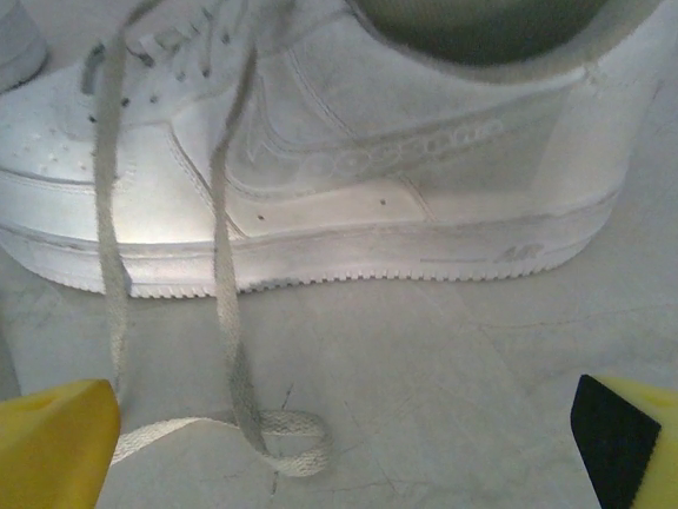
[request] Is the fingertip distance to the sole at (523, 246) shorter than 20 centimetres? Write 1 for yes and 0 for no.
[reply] 1
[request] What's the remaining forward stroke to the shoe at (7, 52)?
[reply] 250 millimetres
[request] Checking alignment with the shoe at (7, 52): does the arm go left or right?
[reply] left
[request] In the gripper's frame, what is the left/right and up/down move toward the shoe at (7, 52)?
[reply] 219 millimetres to the left; 43 millimetres up
